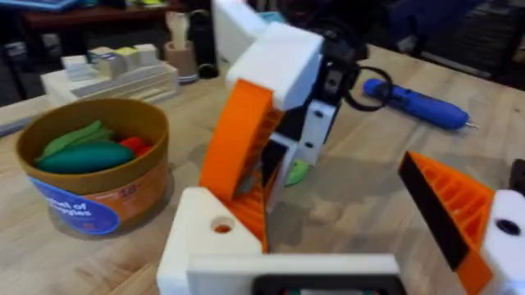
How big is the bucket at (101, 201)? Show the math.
Actual size ~ 15.2 cm
Edges: (92, 100), (92, 233)
Size in the image = 233 - 100 = 133 px
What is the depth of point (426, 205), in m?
0.139
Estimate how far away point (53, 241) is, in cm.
30.7
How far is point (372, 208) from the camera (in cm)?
38.9
